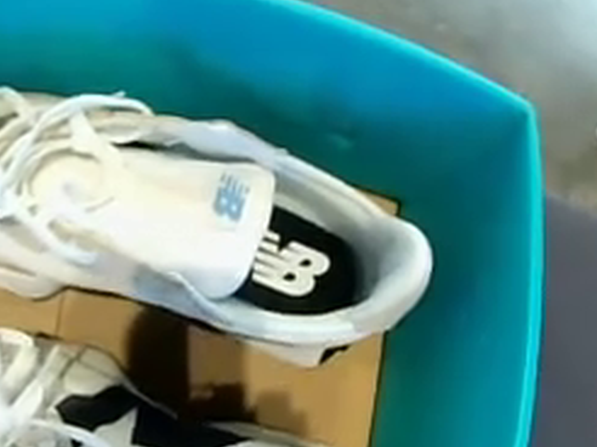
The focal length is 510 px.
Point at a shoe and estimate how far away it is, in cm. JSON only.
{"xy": [98, 193], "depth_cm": 20.2}
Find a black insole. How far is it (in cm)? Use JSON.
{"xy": [309, 270], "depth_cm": 27.9}
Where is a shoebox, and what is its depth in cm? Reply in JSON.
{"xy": [464, 358], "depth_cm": 25.6}
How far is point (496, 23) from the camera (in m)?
1.54
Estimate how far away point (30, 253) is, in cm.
21.9
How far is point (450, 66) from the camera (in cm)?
21.9
